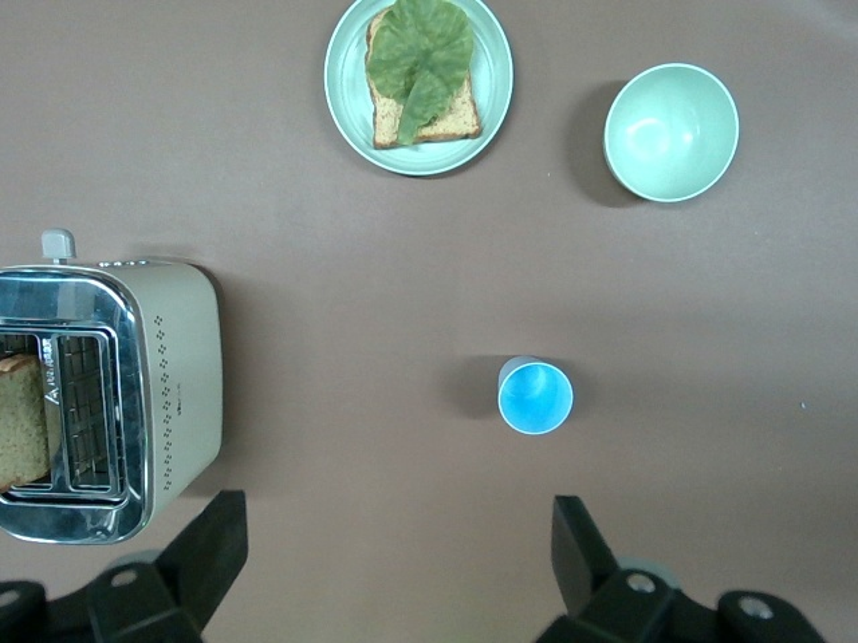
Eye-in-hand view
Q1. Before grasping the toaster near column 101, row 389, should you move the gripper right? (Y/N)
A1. N

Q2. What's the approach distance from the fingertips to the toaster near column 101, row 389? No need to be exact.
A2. 30 cm

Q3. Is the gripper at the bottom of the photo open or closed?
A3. Open

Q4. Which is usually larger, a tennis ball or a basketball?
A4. A basketball is larger than a tennis ball.

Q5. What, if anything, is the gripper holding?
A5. Nothing

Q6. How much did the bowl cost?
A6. I can't tell what the bowl cost from a photo.

